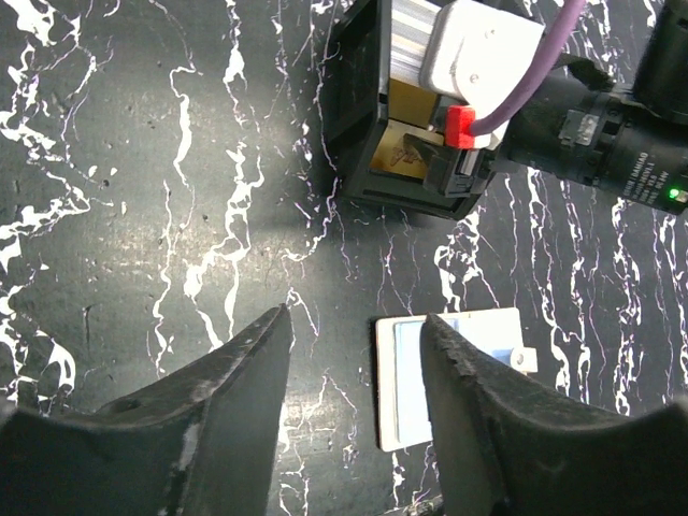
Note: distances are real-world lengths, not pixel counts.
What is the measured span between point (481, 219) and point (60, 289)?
0.351 meters

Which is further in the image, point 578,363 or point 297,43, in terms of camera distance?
point 578,363

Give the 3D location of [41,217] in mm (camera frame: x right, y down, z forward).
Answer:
(-178, -24, 278)

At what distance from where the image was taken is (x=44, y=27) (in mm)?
291

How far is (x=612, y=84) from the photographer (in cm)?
25.4

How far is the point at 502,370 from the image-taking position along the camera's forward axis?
94 millimetres

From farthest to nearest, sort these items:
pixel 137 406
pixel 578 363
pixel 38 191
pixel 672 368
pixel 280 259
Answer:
pixel 672 368 > pixel 578 363 > pixel 280 259 > pixel 38 191 > pixel 137 406

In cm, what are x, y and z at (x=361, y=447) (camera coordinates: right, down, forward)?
(1.4, 14.8, 35.9)

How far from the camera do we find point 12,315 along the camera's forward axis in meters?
0.266

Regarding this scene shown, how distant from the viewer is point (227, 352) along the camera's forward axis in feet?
0.347

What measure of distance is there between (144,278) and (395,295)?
19.4cm

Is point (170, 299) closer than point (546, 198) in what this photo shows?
Yes

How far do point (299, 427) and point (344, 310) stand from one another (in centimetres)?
9.3

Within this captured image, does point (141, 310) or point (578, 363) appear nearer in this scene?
point (141, 310)

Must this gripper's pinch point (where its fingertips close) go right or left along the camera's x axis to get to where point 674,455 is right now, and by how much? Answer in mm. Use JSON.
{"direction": "right", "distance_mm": 22}

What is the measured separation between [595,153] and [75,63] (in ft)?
1.042

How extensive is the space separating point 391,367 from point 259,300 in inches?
4.71

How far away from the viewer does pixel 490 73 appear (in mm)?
213

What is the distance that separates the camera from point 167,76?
0.323 metres

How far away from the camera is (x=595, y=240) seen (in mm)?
534

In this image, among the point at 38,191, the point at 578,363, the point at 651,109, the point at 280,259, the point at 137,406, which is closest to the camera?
the point at 137,406

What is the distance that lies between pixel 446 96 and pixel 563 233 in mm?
349

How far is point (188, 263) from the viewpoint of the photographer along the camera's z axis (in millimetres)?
315

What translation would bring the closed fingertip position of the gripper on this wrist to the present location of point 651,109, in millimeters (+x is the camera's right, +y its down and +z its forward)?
(150, -93, 75)

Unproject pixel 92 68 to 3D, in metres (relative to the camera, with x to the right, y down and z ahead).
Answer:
(-0.160, -0.121, 0.301)

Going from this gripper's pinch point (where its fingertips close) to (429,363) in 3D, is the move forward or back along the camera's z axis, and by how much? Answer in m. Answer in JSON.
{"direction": "back", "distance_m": 0.022}

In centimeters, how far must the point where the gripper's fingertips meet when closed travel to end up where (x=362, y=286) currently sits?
22.8
